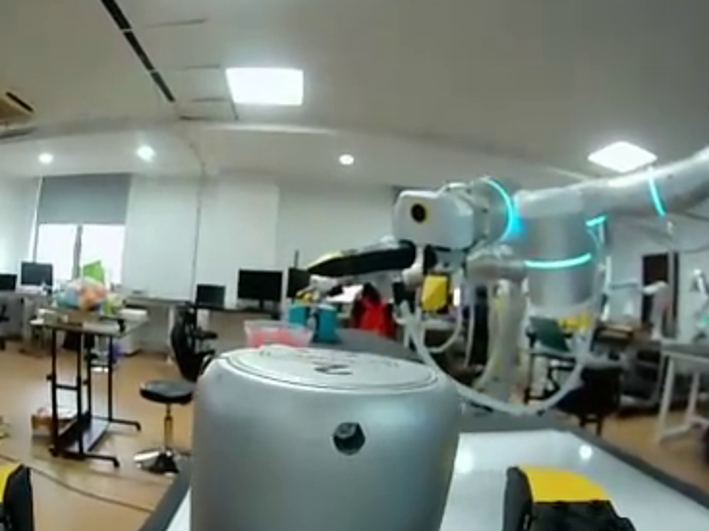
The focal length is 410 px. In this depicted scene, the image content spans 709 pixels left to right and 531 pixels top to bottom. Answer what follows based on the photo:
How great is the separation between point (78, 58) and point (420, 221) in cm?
306.6

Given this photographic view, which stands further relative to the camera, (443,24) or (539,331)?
(539,331)

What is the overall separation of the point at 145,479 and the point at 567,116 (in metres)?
4.123

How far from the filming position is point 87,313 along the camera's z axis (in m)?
1.718

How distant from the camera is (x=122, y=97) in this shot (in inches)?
118.32

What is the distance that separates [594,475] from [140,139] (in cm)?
451.2

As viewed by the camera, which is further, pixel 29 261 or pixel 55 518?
pixel 29 261

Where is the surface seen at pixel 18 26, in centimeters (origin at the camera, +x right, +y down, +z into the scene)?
(-202.3, -165.0, 161.9)

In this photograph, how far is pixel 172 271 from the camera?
14.587 ft

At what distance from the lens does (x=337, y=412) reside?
0.172 feet

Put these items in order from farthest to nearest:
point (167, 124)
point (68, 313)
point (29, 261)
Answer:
1. point (29, 261)
2. point (167, 124)
3. point (68, 313)

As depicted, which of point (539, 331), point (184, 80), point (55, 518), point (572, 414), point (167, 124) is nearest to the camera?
point (55, 518)

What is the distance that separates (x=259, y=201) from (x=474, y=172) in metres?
2.651

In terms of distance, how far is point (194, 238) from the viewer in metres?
4.527

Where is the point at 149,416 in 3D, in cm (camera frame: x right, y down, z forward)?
(-143.5, 108.0, 251.3)

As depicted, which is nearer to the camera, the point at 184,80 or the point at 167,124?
the point at 184,80

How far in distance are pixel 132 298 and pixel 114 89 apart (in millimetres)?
2502

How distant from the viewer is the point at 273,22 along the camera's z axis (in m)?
2.238

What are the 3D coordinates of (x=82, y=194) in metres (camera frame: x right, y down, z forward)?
(-3.346, -0.975, 4.251)

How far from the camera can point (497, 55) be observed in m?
2.475

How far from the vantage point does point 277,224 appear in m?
4.750

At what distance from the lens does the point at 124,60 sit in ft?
7.943

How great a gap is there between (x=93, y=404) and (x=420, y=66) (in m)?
3.429
